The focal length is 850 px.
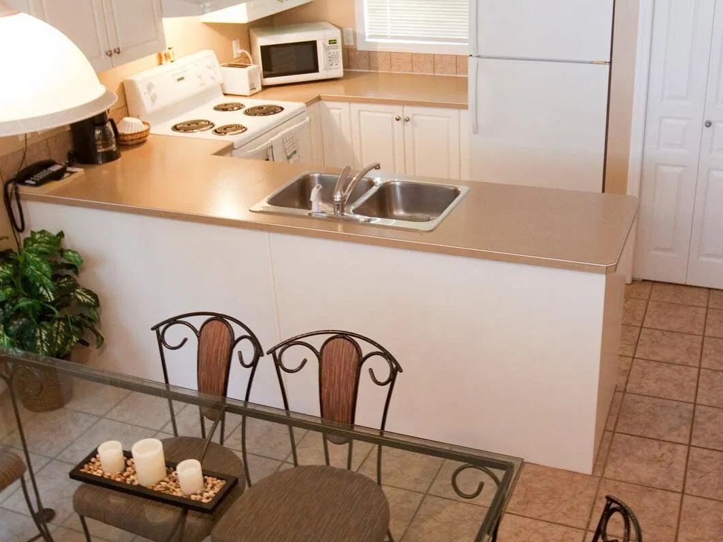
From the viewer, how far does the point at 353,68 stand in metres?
5.86

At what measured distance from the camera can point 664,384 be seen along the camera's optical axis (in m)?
3.83

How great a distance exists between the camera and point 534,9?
4291 mm

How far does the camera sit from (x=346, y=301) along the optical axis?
3475 mm

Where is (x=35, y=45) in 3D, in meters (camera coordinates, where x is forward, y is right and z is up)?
(1.83, -0.68, 0.48)

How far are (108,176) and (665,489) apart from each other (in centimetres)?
278

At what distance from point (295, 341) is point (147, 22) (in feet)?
7.24

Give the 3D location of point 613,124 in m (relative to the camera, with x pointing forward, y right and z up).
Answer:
(4.42, 1.34, 0.78)

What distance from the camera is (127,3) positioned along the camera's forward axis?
4021 millimetres

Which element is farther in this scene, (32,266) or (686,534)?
(32,266)

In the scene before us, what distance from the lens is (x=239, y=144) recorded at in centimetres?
449

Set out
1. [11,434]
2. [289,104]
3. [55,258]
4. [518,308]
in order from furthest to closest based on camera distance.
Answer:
[289,104] > [55,258] > [518,308] > [11,434]

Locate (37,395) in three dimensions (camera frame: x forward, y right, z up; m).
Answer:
(2.75, -1.01, -0.39)

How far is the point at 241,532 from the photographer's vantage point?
7.16 ft

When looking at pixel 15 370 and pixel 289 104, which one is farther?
pixel 289 104

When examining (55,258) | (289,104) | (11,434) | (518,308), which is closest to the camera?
(11,434)

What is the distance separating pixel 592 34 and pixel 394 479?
2.83 metres

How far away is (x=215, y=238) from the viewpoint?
3588mm

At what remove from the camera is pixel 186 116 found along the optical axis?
16.1 feet

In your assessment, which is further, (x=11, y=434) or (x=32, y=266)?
(x=32, y=266)

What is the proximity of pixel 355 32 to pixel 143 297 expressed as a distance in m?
2.70

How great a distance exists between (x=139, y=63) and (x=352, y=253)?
2074 mm

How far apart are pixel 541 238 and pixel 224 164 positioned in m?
1.70
